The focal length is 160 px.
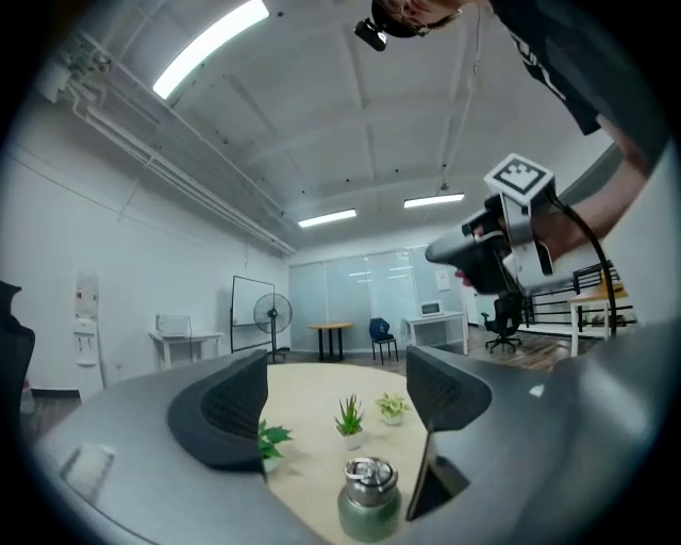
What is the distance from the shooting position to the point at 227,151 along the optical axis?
2.042 m

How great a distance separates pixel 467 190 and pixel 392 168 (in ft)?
7.092

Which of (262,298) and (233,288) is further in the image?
(262,298)

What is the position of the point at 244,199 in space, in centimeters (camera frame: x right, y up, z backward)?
(-197.5, 149.2, -287.9)

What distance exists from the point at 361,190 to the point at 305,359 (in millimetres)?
3715

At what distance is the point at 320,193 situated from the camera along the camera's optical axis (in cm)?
334.8

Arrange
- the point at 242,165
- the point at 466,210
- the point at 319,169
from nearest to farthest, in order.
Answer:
the point at 242,165 → the point at 319,169 → the point at 466,210

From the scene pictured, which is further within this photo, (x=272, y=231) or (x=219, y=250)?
(x=272, y=231)

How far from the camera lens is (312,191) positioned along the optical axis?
340.3cm

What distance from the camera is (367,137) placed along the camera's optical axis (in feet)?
7.042

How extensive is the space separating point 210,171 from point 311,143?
5.947 ft

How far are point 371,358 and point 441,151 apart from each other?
167.32 inches

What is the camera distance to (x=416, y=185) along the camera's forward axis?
10.396ft

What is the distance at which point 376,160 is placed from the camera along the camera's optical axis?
8.739 feet

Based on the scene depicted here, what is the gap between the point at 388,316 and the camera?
11.309 feet

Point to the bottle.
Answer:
(368,514)

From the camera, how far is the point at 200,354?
178.1 cm

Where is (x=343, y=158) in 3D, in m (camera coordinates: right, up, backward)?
(0.067, 2.098, -2.604)

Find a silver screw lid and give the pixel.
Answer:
(368, 478)
